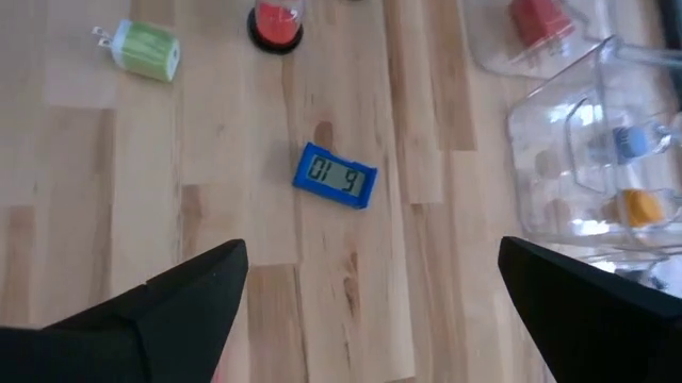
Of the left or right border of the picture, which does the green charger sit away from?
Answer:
right
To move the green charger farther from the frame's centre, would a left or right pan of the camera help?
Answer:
right
